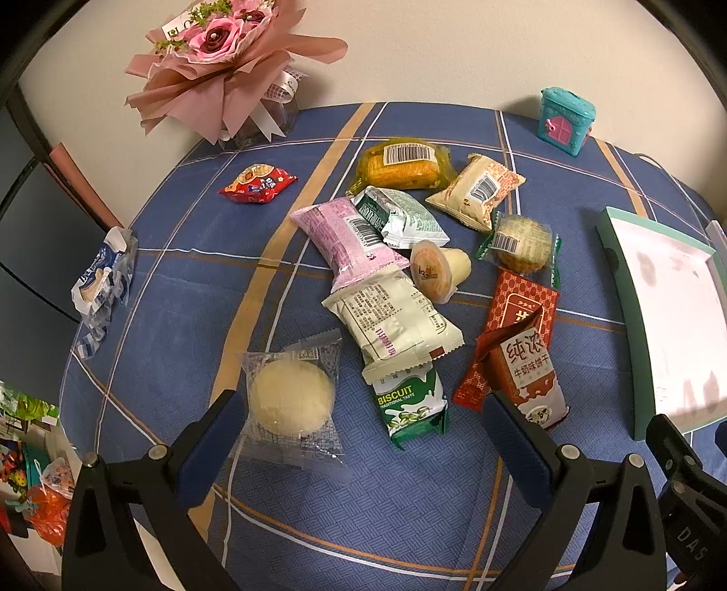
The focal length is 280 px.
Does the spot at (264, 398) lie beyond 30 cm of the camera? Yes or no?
no
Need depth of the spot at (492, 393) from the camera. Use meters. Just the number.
0.093
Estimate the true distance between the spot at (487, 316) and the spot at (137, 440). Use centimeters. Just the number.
35.6
